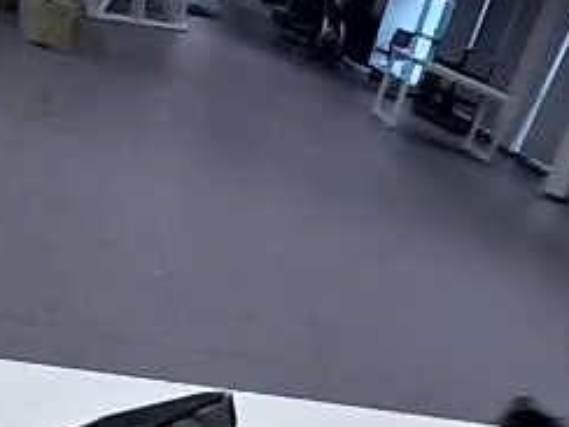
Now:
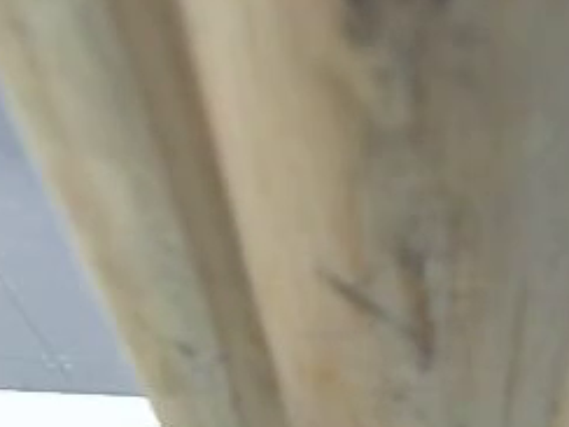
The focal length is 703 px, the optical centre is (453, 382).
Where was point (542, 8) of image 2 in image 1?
out of view
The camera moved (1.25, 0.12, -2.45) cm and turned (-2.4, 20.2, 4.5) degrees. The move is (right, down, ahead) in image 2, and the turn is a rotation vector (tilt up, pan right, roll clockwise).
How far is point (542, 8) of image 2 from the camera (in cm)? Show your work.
In image 1: out of view, so can't triangulate
Estimated depth ≈ 3.7 cm
